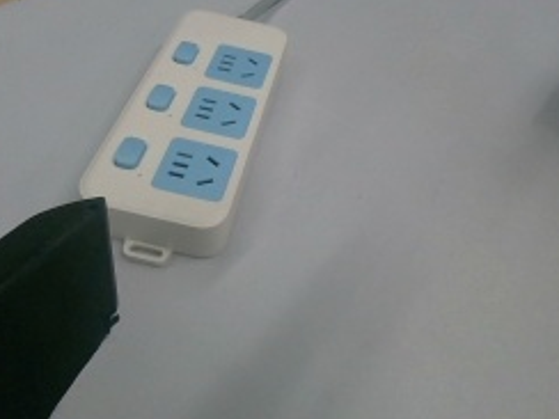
What depth would a depth sensor at the camera report for the white power strip at (166, 170)? Round it.
=> 0.24 metres.
With the gripper opened to 0.14 metres, will the white power strip at (166, 170) fit between the fingers? Write 1 for yes and 0 for no.
=> 1
What's the distance to the blue switch button at (131, 149) from the camera position? Round it.
=> 0.24 metres.
Estimate the true distance between the blue switch button at (131, 149) and the white power strip at (166, 170). Round it.
=> 0.02 metres.
